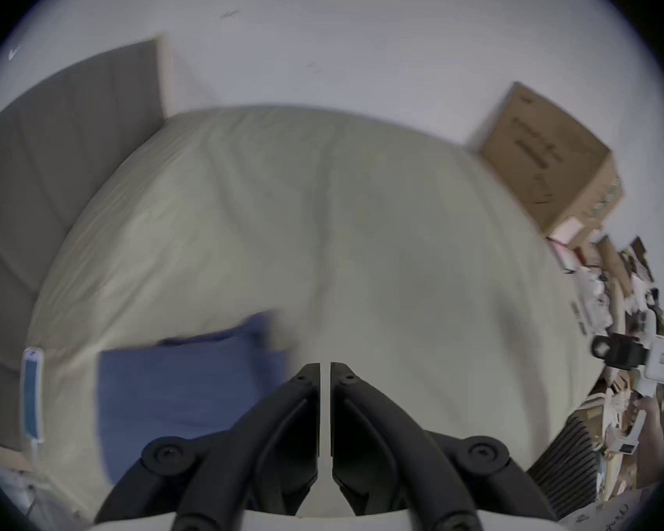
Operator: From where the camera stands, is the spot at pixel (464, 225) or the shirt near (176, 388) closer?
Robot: The shirt near (176, 388)
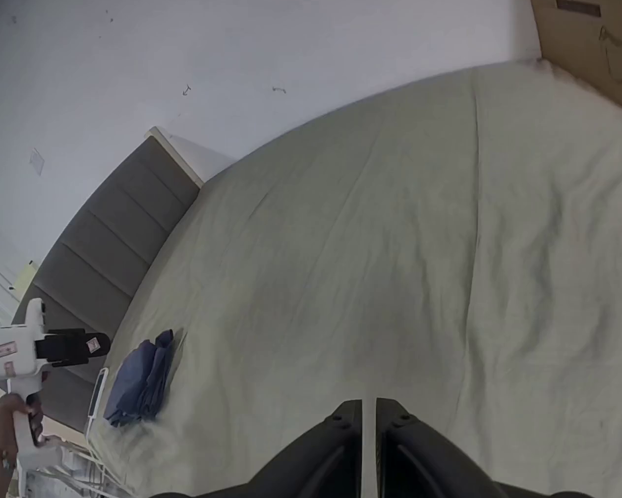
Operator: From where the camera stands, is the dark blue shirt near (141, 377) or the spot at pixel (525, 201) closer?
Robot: The spot at pixel (525, 201)
